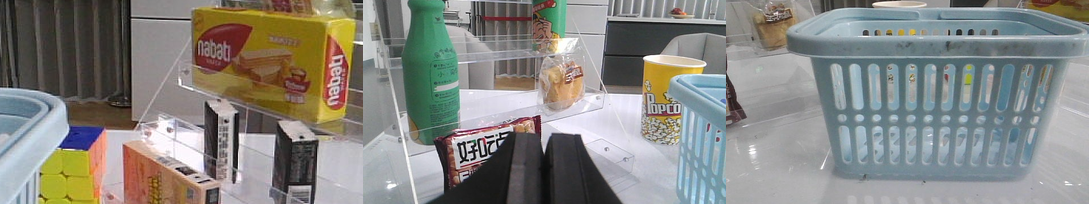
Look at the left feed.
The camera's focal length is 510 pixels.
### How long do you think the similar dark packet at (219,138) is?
approximately 8.0 centimetres

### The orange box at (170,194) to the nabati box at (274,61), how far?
approximately 16.5 centimetres

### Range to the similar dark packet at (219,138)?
approximately 48.9 centimetres

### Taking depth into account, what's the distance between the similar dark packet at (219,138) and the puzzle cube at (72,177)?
approximately 17.5 centimetres

